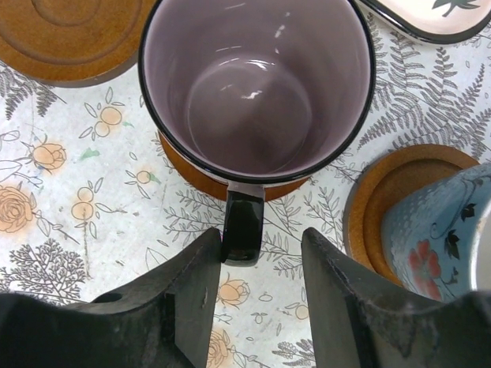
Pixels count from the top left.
<question>Along the approach vector, what's the offset from the TCP to the coaster at pixel [418, 165]?</question>
<answer>Looking down the gripper's axis, the fingertips are behind the coaster at pixel [418, 165] by 2.9 in.</answer>
<question>hand lined up w/ the mauve-grey cup at pixel [256, 66] to within 2 in?</question>
<answer>Yes.</answer>
<question>What is the depth value of the mauve-grey cup at pixel [256, 66]?</question>
<answer>The mauve-grey cup at pixel [256, 66] is at a depth of 6.7 in.</answer>
<question>The coaster at pixel [418, 165], relative to the gripper: left side or right side?</question>
<answer>To line up with the coaster at pixel [418, 165], the gripper must shift right.</answer>
